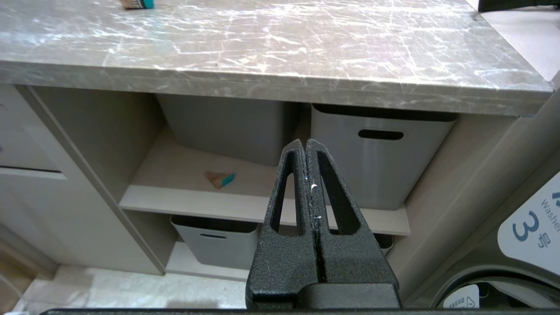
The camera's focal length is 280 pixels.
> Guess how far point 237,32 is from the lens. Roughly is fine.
The camera is separated from point 237,32 by 41 cm.
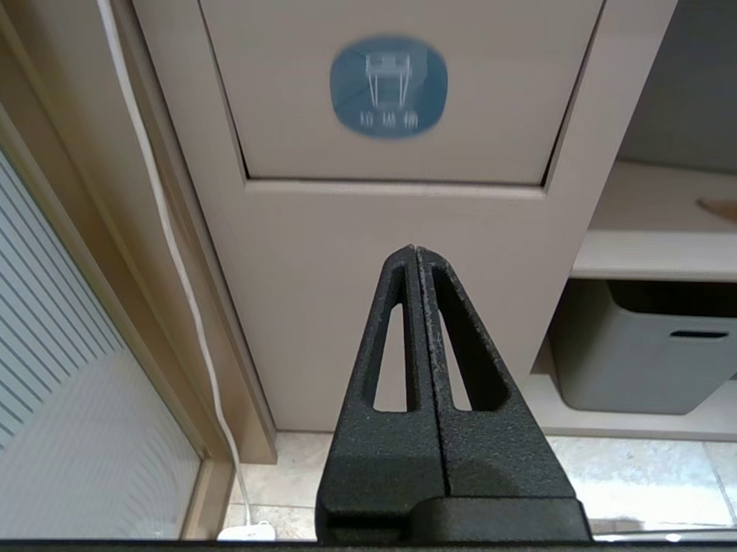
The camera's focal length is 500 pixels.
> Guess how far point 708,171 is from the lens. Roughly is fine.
The camera is separated from point 708,171 by 70 cm.
